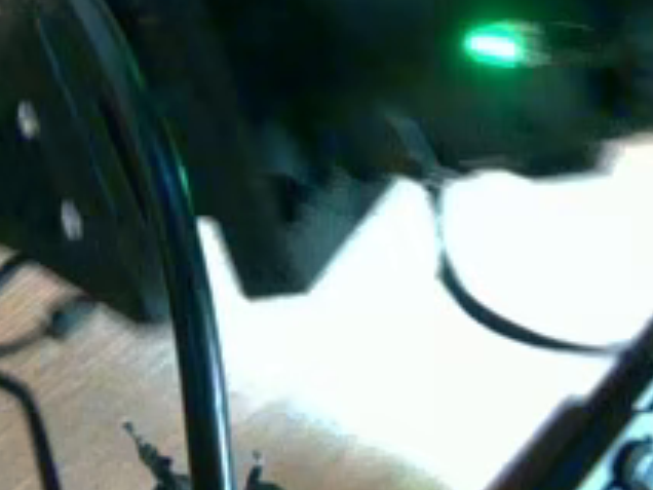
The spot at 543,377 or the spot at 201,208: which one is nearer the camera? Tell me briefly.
The spot at 201,208 is nearer the lens.

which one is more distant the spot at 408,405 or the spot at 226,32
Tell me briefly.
The spot at 408,405 is further away.

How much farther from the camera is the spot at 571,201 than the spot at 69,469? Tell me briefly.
Depth difference is 145mm.

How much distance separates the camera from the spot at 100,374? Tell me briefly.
382mm or so.

